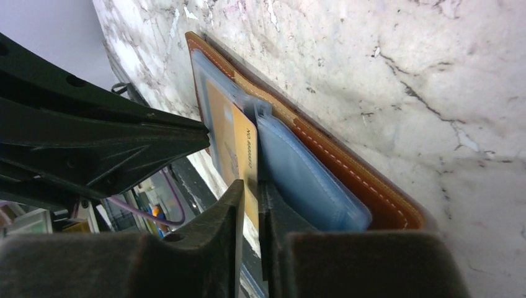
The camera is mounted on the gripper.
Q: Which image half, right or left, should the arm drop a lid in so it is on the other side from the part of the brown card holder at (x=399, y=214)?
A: left
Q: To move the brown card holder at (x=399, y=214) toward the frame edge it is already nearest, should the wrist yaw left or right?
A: left
